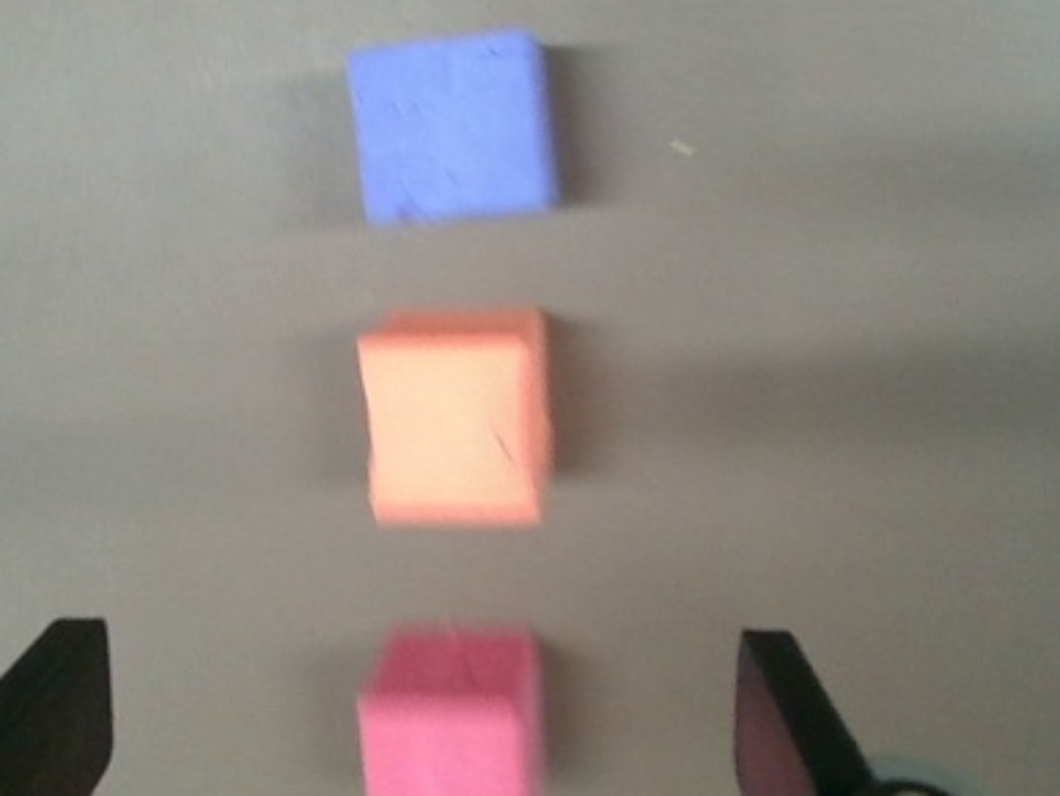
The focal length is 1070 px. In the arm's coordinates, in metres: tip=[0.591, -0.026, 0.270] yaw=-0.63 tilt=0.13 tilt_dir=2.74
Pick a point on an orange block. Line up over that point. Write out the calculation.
Orange block: at (454, 415)
Where the gripper would land: (537, 391)
Error right in the picture: about -0.027 m
Error up in the picture: about -0.006 m
Picture right, in the arm's axes = (cos(yaw), sin(yaw)) = (cos(-0.63), sin(-0.63)) = (0.808, -0.589)
Picture up, in the arm's axes = (-sin(yaw), cos(yaw)) = (0.589, 0.808)
Move = error right * picture right + error up * picture up = -0.027 * (0.808, -0.589) + (-0.006) * (0.589, 0.808) = (-0.025, 0.011) m
Target = tip + move = (0.591, -0.026) + (-0.025, 0.011) = (0.566, -0.015) m
Distance to move = sqrt((-0.025)^2 + 0.011^2) = 0.027 m
Lined up before moving (within 0.02 m)? 0.027 >= 0.02, so no
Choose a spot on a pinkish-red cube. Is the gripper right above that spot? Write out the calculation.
Pinkish-red cube: at (454, 739)
Where the gripper would land: (537, 391)
Error right in the picture: about -0.032 m
Error up in the picture: about -0.130 m
Picture right, in the arm's axes = (cos(yaw), sin(yaw)) = (cos(-0.63), sin(-0.63)) = (0.808, -0.589)
Picture up, in the arm's axes = (-sin(yaw), cos(yaw)) = (0.589, 0.808)
Move = error right * picture right + error up * picture up = -0.032 * (0.808, -0.589) + (-0.130) * (0.589, 0.808) = (-0.102, -0.086) m
Target = tip + move = (0.591, -0.026) + (-0.102, -0.086) = (0.489, -0.112) m
Distance to move = sqrt((-0.102)^2 + (-0.086)^2) = 0.133 m
Lined up (within 0.02 m)? 0.133 >= 0.02, so no
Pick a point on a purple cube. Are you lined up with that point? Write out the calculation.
Purple cube: at (454, 127)
Where the gripper would land: (537, 391)
Error right in the picture: about -0.025 m
Error up in the picture: about 0.092 m
Picture right, in the arm's axes = (cos(yaw), sin(yaw)) = (cos(-0.63), sin(-0.63)) = (0.808, -0.589)
Picture up, in the arm's axes = (-sin(yaw), cos(yaw)) = (0.589, 0.808)
Move = error right * picture right + error up * picture up = -0.025 * (0.808, -0.589) + 0.092 * (0.589, 0.808) = (0.034, 0.089) m
Target = tip + move = (0.591, -0.026) + (0.034, 0.089) = (0.625, 0.063) m
Distance to move = sqrt(0.034^2 + 0.089^2) = 0.095 m
Lined up (within 0.02 m)? 0.095 >= 0.02, so no
